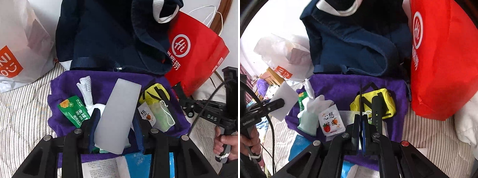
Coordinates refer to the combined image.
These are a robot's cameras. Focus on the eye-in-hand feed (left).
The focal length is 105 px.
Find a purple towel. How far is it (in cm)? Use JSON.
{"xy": [66, 83], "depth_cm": 23.2}
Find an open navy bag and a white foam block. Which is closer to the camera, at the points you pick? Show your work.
Open navy bag: at (110, 34), depth: about 29.4 cm
White foam block: at (117, 116), depth: about 10.5 cm
Comparison: 10.5 < 29.4
Closer: white foam block
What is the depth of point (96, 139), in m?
0.096
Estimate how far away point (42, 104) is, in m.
0.214
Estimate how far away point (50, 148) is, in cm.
5.4
